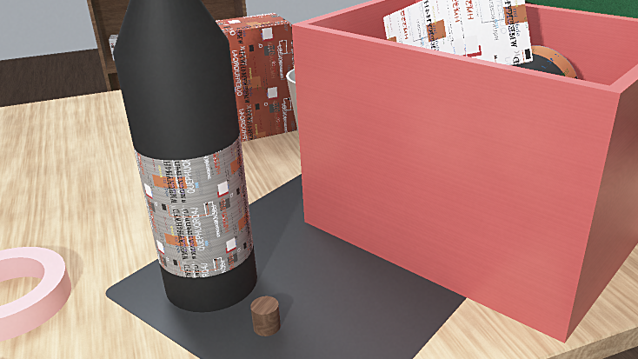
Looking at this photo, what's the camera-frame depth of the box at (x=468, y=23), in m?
0.488 m
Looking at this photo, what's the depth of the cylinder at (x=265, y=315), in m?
0.501 m
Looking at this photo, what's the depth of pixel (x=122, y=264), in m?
0.615 m
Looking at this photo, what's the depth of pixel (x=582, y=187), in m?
0.424 m
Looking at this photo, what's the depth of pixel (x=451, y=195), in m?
0.510 m
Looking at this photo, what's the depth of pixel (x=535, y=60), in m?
0.517 m
